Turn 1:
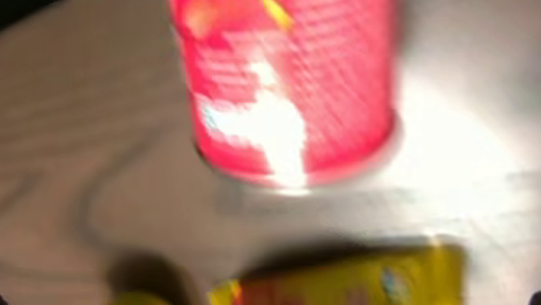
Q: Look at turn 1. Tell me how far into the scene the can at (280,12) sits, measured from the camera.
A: Roughly 12 cm.
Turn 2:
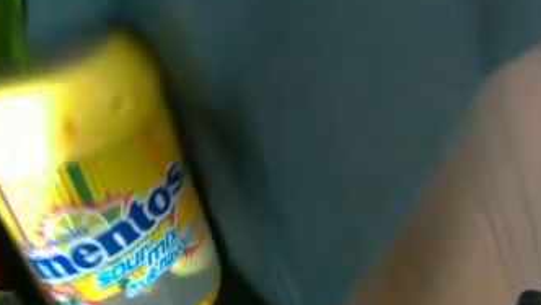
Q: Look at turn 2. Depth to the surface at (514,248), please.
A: Roughly 34 cm.
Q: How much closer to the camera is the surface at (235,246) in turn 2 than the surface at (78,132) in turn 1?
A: 9 cm.
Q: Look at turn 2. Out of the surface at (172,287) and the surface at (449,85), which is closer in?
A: The surface at (172,287).
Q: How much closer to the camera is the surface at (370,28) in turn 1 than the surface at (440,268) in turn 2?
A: 17 cm.
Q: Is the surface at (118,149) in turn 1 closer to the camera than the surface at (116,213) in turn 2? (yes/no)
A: No.
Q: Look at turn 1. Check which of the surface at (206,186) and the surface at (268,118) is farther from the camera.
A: The surface at (206,186).
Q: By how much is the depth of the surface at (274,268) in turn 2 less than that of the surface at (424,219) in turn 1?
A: 8 cm.
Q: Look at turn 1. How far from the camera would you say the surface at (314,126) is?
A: Roughly 14 cm.
